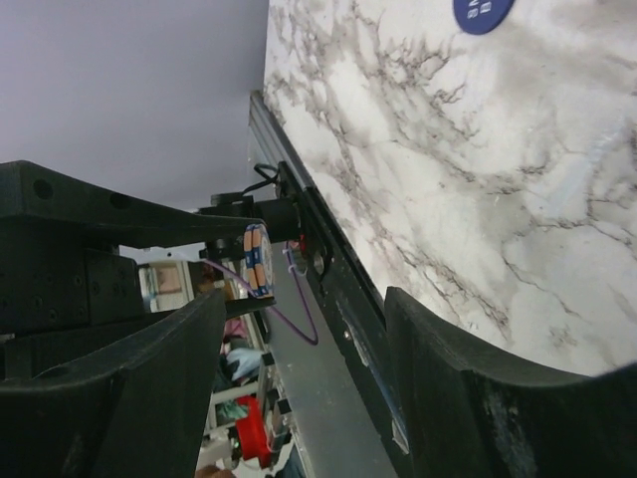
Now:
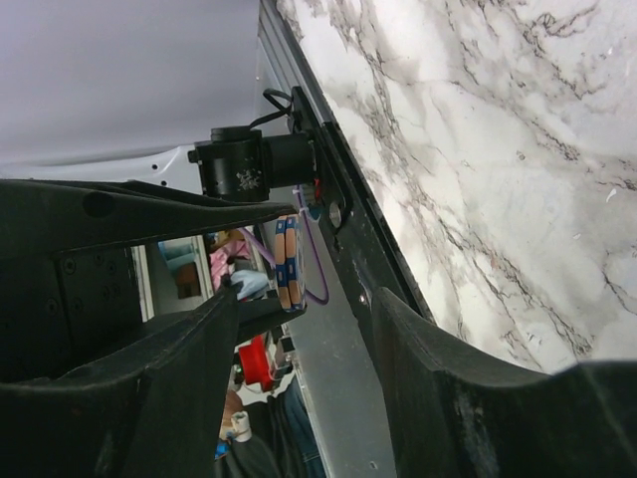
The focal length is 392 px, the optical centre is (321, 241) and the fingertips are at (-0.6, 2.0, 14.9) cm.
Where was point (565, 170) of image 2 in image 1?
[468, 190]
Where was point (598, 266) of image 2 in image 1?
[499, 253]
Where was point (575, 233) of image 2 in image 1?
[482, 233]
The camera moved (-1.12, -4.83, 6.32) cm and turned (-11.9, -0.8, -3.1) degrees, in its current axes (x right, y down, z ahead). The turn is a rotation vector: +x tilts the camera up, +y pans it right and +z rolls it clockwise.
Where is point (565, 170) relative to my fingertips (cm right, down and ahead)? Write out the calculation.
Match in image 1: (468, 190)
Lens distortion: small
Corrected for the turn = (468, 190) rotated by (11.9, 0.8, 3.1) degrees = (487, 112)
Shift in x = 487 - 565 = -78 px
Pixels from centre = 487 - 321 = 166 px
Depth = (focal length * move right - pixels from centre * move ahead) / shift = (392 * (-1.12) - 166 * 6.32) / (-78) = (-439.04 - 1049.12) / (-78) = -1488.16 / (-78) = 19.1 cm
Right of the camera: about 12.1 cm
Down from the camera: about -3.5 cm
Offset = (right, down, depth) - fingertips = (12.1, -3.5, 19.1) - (-0.6, 2.0, 14.9) = (12.7, -5.5, 4.2) cm
Between the fingers? no
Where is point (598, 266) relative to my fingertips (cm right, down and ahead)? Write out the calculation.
Match in image 1: (499, 253)
Lens distortion: small
Corrected for the turn = (499, 253) rotated by (11.9, 0.8, 3.1) degrees = (509, 181)
Shift in x = 509 - 598 = -89 px
Pixels from centre = 509 - 321 = 188 px
Depth = (focal length * move right - pixels from centre * move ahead) / shift = (392 * (-1.12) - 188 * 6.32) / (-89) = (-439.04 - 1188.16) / (-89) = -1627.2 / (-89) = 18.3 cm
Right of the camera: about 13.1 cm
Down from the camera: about 1.2 cm
Offset = (right, down, depth) - fingertips = (13.1, 1.2, 18.3) - (-0.6, 2.0, 14.9) = (13.7, -0.8, 3.4) cm
Between the fingers? no
